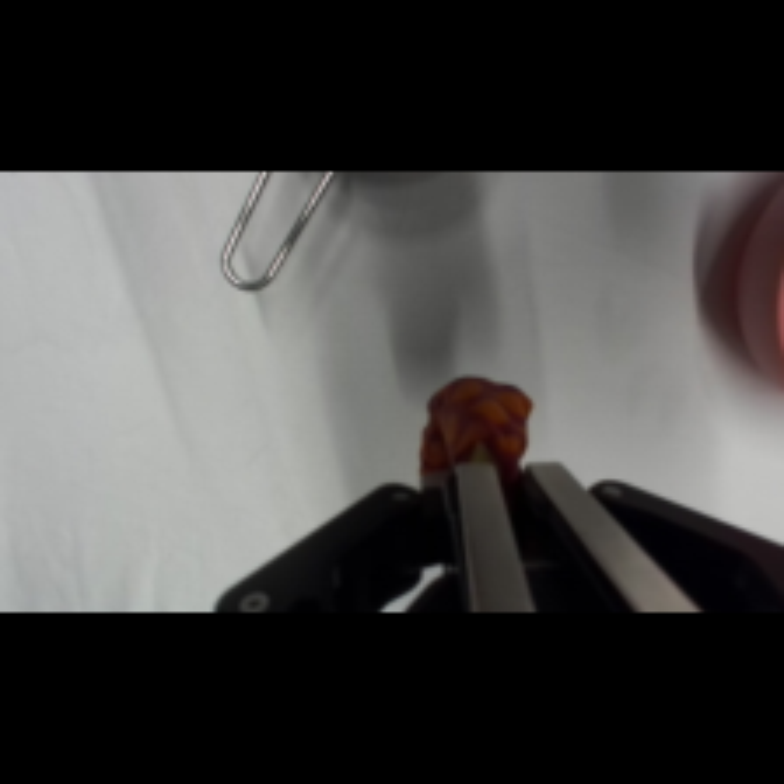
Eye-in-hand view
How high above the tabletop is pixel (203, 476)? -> 0.0 in
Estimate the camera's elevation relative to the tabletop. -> 10.6 in
